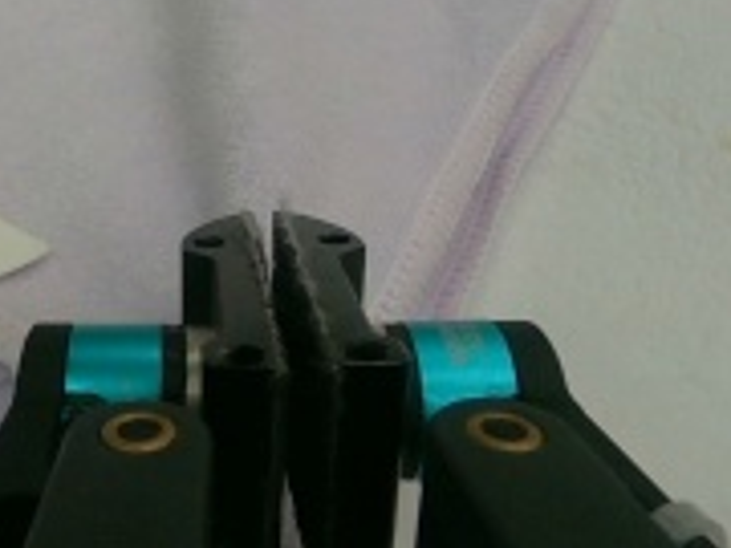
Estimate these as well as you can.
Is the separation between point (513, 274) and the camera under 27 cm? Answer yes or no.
Yes

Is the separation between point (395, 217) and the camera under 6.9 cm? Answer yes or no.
No

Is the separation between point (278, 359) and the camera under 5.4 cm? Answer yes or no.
No

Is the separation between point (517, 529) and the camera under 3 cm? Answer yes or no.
No

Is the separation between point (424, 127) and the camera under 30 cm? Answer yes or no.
Yes

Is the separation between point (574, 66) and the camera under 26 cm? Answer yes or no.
Yes

